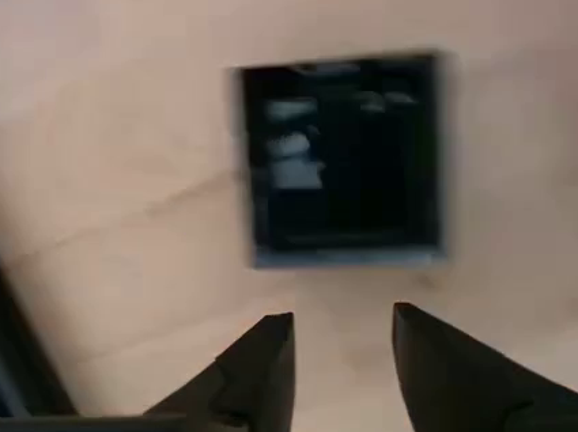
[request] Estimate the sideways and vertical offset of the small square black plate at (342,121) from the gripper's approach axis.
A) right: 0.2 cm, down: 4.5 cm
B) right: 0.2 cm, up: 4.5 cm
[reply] B) right: 0.2 cm, up: 4.5 cm
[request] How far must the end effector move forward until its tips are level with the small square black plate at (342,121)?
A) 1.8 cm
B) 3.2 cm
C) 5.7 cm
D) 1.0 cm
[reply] B) 3.2 cm
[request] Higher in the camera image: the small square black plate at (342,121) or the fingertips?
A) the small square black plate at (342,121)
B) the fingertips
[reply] A) the small square black plate at (342,121)
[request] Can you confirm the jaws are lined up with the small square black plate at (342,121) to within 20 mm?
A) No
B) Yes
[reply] A) No
